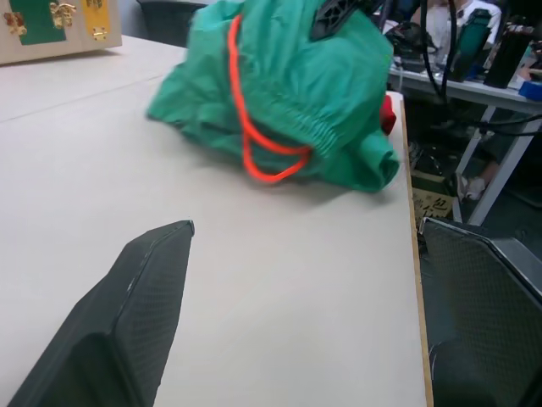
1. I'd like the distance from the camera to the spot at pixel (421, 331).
Approximately 7.3 inches
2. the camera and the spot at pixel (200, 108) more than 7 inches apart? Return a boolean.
True
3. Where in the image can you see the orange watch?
No orange watch visible
